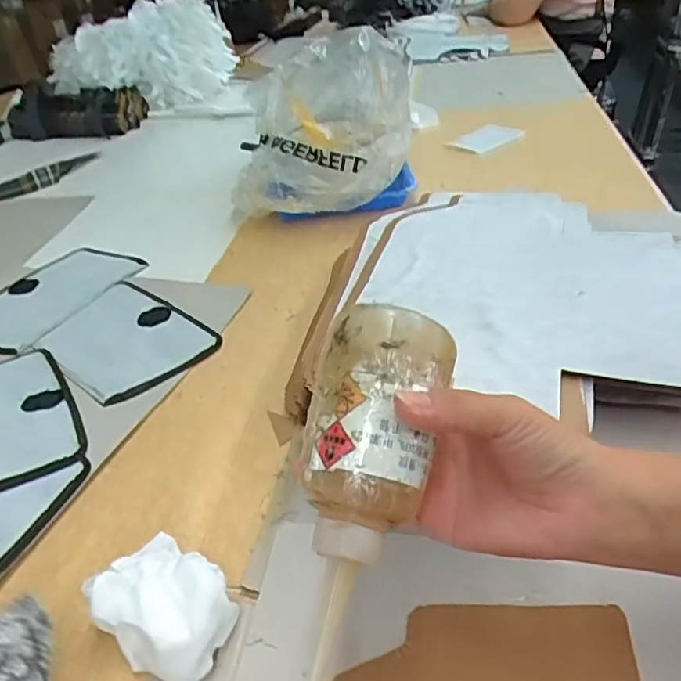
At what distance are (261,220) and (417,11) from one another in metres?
1.338

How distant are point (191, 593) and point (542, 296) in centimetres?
36.1

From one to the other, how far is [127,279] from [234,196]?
0.668ft

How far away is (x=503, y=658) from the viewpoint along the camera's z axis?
34.5 centimetres

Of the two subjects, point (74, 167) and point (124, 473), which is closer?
point (124, 473)

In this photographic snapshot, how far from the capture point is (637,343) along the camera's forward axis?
0.455 metres

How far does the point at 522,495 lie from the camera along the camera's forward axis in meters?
0.278

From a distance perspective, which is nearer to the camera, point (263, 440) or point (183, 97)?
point (263, 440)

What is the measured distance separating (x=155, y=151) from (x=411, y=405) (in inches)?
40.15

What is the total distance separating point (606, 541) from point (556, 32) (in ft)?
5.680

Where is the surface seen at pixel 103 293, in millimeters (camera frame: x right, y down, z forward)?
(-290, -57, 733)

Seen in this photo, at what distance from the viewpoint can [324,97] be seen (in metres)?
0.889

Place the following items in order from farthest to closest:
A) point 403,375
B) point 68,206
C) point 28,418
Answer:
point 68,206, point 28,418, point 403,375

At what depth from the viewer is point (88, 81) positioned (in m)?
1.261

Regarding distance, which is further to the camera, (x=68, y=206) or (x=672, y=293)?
(x=68, y=206)

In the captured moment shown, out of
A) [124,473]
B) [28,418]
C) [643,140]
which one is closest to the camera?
[124,473]

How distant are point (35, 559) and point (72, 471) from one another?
75 mm

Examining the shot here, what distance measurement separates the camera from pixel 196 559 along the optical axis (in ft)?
1.196

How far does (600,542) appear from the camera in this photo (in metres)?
0.274

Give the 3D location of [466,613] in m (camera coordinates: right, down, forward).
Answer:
(0.076, 0.166, 0.364)

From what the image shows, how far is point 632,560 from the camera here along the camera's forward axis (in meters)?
0.280

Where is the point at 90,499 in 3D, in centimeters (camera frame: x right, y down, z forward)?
(-19.5, 12.4, 46.5)

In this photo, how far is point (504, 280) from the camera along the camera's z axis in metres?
0.540
